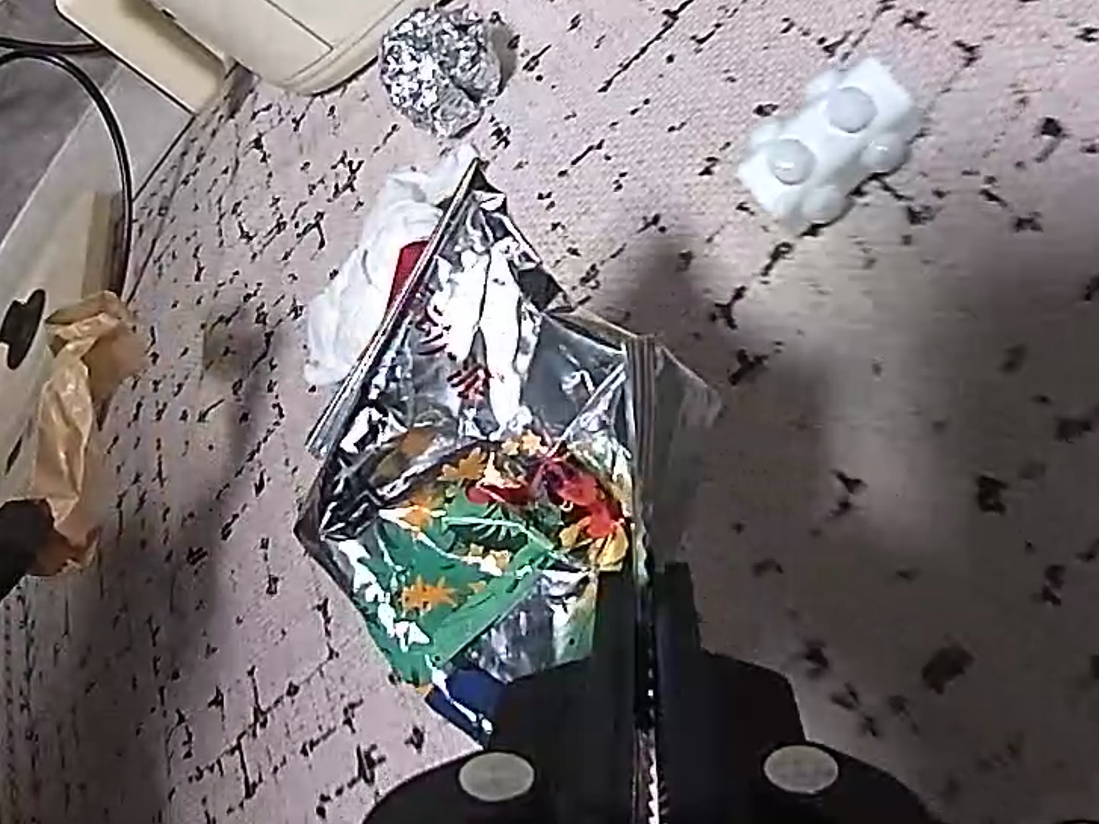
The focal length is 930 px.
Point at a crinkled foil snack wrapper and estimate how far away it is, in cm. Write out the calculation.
Location: (508, 446)
Edge pixels: (350, 599), (611, 324)
Span in the image = sqrt((611 - 350)^2 + (599 - 324)^2) = 379 px
Actual span: about 6.1 cm
Distance = focal length * actual span / span in the image = 930 * 6.1 / 379 = 15.0 cm
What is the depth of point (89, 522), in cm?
24.8
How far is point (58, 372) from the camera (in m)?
0.247
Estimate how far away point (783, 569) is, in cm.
18.6
